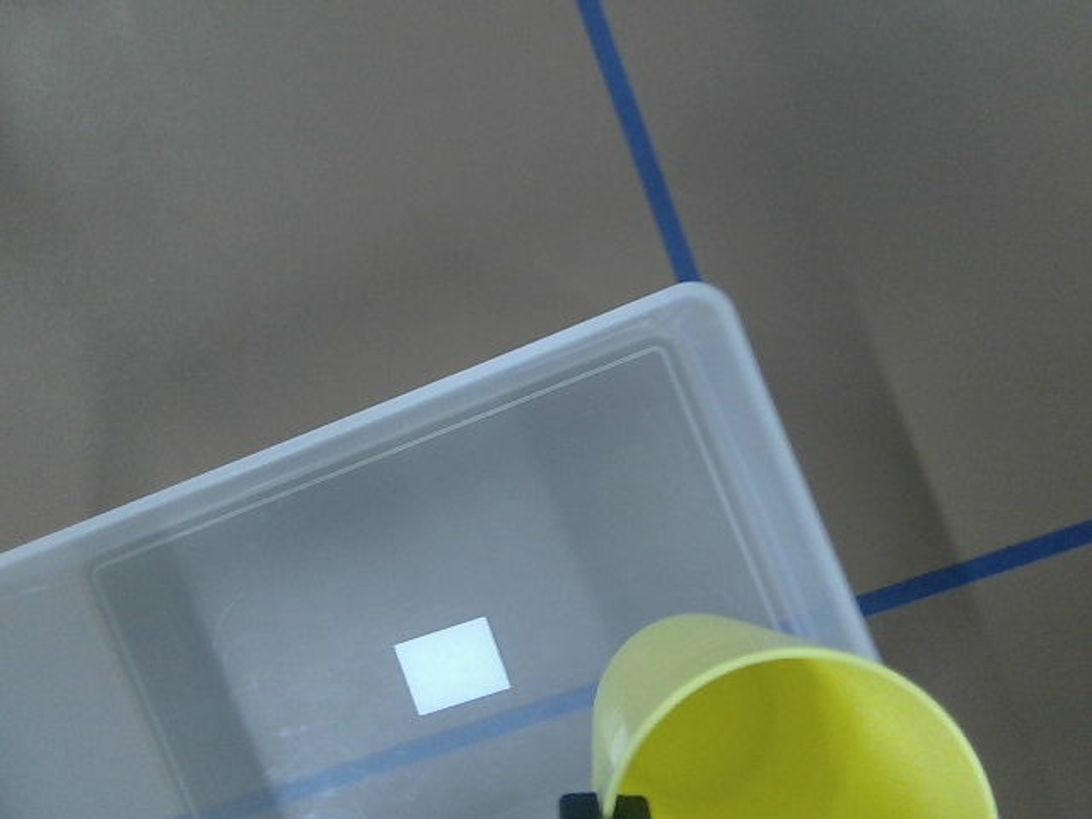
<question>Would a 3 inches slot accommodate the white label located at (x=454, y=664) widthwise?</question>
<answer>Yes.</answer>
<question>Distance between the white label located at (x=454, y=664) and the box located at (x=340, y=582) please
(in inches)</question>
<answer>2.6</answer>
